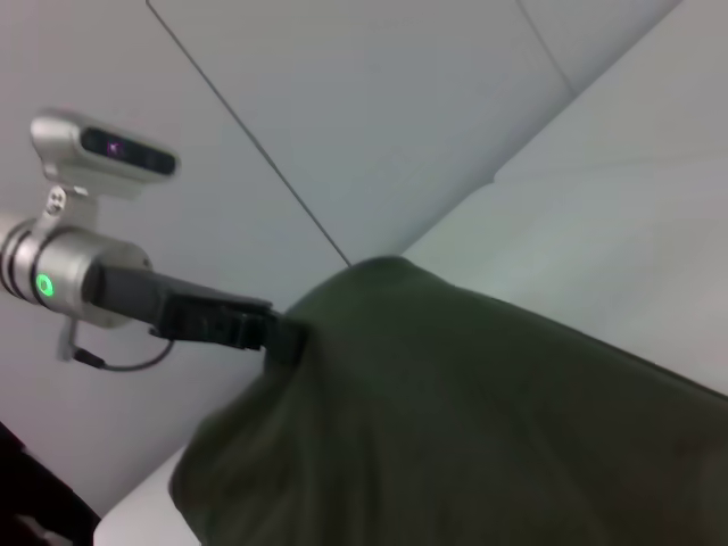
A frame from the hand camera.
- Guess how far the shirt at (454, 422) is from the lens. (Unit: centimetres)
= 41.0
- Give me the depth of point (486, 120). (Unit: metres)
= 0.938
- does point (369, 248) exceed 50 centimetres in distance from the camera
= yes
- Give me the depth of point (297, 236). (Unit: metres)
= 0.860
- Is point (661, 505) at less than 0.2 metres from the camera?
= no
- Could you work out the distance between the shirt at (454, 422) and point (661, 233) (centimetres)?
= 21.6
